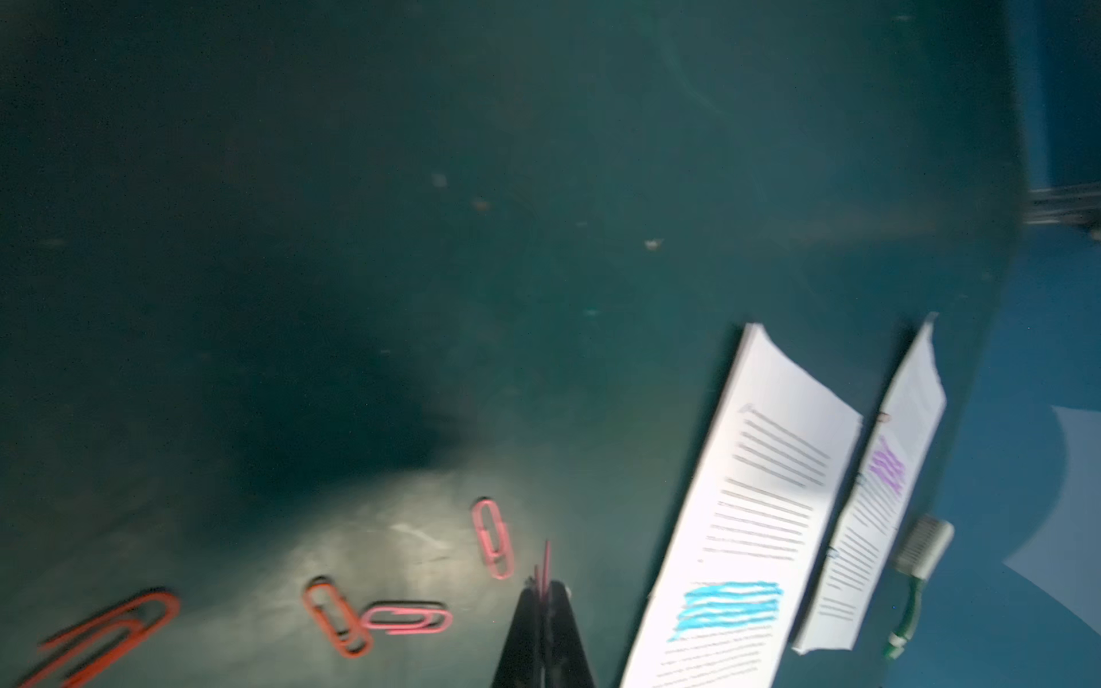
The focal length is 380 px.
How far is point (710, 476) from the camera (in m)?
0.201
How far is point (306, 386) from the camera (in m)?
0.093
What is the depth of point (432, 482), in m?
0.116
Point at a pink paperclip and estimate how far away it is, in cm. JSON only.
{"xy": [430, 624], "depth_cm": 12.5}
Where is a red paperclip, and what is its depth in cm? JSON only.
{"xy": [502, 552], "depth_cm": 13.6}
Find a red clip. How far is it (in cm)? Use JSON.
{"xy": [105, 624], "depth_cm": 8.1}
